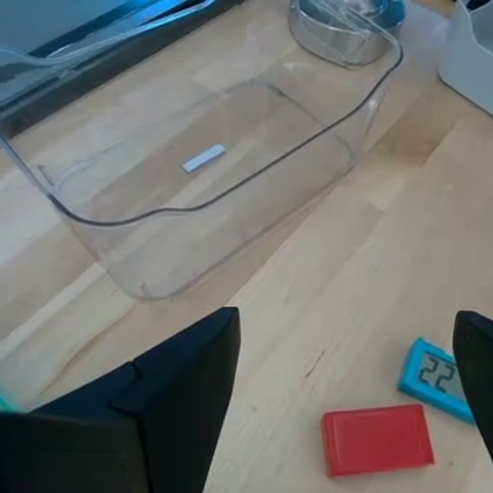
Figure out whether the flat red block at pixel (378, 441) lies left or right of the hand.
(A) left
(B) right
B
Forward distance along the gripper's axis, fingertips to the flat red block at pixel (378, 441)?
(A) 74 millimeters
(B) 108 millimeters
B
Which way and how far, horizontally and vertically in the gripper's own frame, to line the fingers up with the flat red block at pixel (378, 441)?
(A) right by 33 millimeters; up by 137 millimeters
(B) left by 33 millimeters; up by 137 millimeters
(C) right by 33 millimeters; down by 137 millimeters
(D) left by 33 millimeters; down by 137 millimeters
C
